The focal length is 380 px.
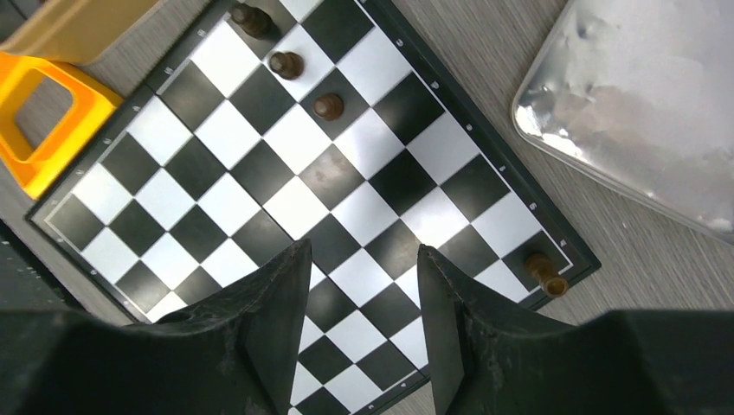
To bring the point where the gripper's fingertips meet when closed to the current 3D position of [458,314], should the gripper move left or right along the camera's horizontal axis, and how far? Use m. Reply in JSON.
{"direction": "right", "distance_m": 0.022}

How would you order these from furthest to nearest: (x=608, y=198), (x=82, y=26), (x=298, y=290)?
(x=608, y=198)
(x=82, y=26)
(x=298, y=290)

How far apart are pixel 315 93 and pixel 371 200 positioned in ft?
0.241

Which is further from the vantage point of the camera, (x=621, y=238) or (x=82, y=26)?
(x=621, y=238)

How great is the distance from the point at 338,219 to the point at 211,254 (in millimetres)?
94

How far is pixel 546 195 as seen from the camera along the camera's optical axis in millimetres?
230

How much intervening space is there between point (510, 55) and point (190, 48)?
193 millimetres

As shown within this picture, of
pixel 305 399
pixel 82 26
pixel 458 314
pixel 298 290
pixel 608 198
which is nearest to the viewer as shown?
pixel 458 314

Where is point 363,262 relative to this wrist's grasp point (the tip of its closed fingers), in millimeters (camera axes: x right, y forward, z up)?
(0, 101, -19)

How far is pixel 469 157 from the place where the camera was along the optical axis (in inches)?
8.94

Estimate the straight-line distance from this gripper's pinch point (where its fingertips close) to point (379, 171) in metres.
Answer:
0.094

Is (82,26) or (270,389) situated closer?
(270,389)

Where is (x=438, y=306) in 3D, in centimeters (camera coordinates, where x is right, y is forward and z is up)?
(1.8, 9.9, -2.6)

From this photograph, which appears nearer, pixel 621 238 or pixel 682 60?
pixel 682 60

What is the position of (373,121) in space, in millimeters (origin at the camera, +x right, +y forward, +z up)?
(3, 226, 53)

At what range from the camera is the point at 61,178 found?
0.253 m

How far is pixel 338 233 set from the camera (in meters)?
0.246

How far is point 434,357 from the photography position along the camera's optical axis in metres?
0.106

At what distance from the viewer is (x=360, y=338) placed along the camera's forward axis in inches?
10.46

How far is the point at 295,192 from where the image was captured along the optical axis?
0.793 feet

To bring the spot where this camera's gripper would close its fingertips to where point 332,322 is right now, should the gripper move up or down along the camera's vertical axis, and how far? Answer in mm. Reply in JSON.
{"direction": "down", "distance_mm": 64}

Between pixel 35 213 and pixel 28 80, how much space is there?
3.54 inches

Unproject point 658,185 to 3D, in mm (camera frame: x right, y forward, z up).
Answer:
(185, 237, 15)

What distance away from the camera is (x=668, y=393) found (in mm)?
30

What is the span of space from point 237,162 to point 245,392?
18.8 centimetres

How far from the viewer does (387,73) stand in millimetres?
219

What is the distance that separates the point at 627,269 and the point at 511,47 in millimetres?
169
